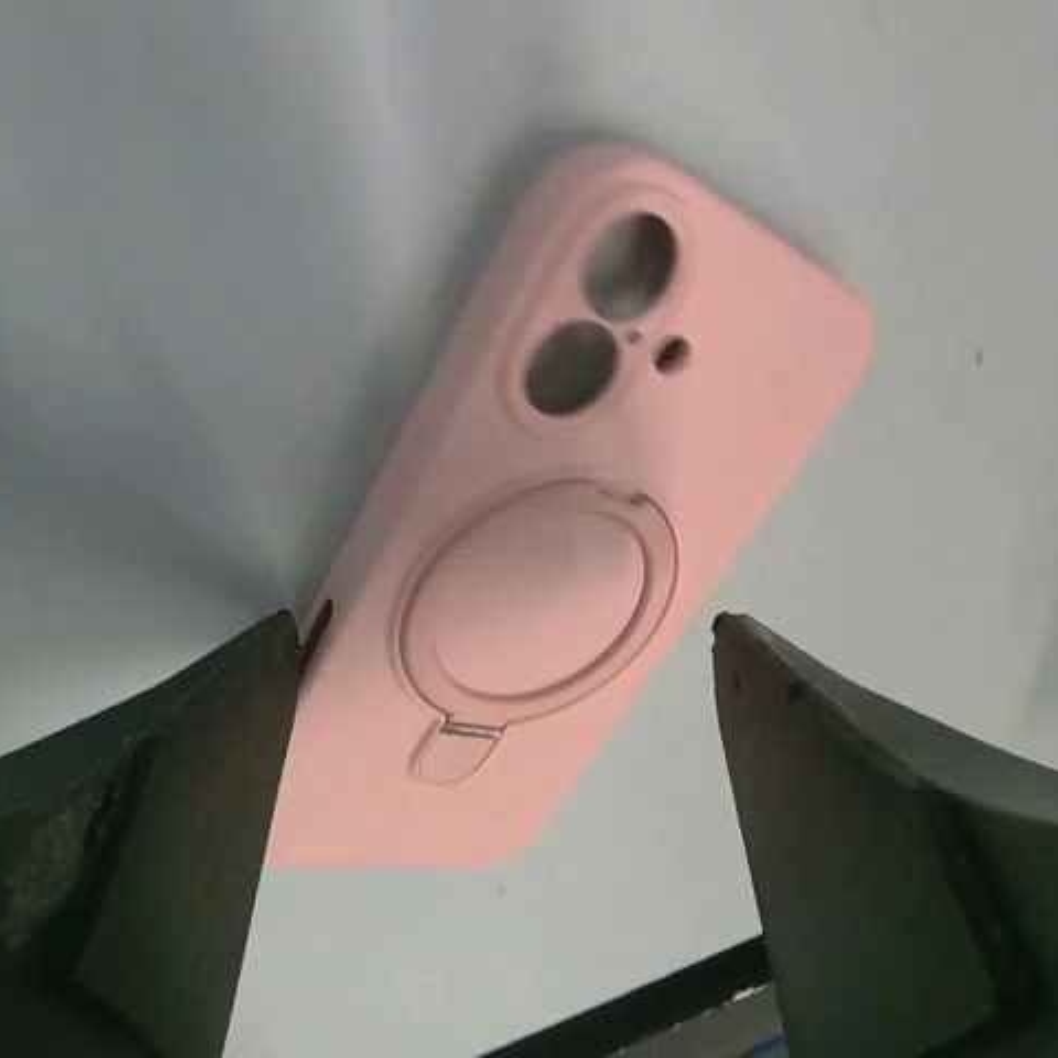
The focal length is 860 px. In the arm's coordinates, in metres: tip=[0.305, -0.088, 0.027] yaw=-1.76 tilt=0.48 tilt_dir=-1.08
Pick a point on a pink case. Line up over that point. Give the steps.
Pink case: pixel (530, 556)
Going straight down, the gripper lands at: (487, 610)
Offset right in the image ≈ 0.008 m
Offset up in the image ≈ 0.011 m
Image right, in the arm's axes = (cos(yaw), sin(yaw)) = (cos(-1.76), sin(-1.76)) = (-0.188, -0.982)
Image up, in the arm's axes = (-sin(yaw), cos(yaw)) = (0.982, -0.188)
Move = offset right × image right + offset up × image up = 0.008 × (-0.188, -0.982) + 0.011 × (0.982, -0.188) = (0.009, -0.010) m
Target = tip + move = (0.305, -0.088) + (0.009, -0.010) = (0.314, -0.098) m
Distance to move = √(0.009² + (-0.010)²) = 0.013 m
Lined up already (within 0.02 m)? 0.013 < 0.02, so yes
